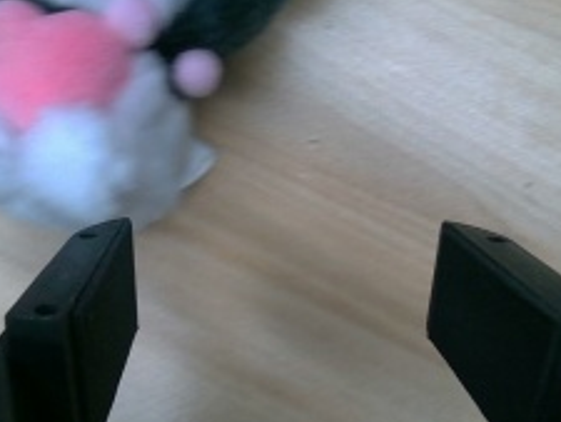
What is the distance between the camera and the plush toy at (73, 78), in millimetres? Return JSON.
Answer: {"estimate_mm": 95}
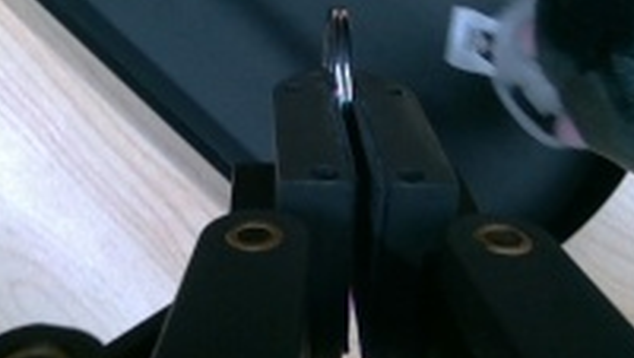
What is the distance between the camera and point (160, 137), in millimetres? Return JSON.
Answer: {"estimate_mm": 269}
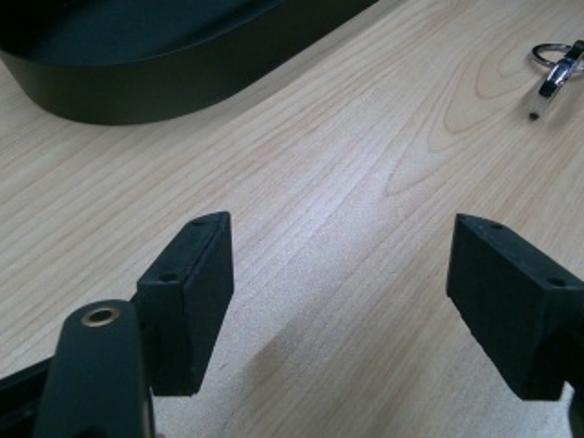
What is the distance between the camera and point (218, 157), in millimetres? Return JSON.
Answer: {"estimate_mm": 169}
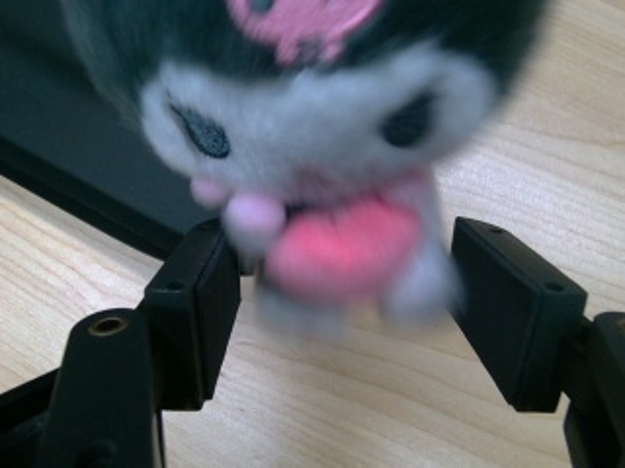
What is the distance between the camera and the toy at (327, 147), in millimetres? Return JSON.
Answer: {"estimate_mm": 77}
